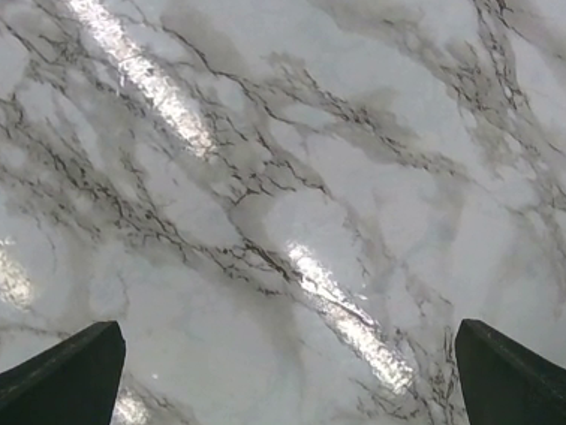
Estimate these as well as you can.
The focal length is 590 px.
(1) Depth of point (111, 183) from the viewer?
Solution: about 317 mm
(2) Give me the direct distance from point (131, 148) to point (316, 419).
Solution: about 179 mm
(3) Between point (172, 386) and point (328, 8), how far is it?
Solution: about 225 mm
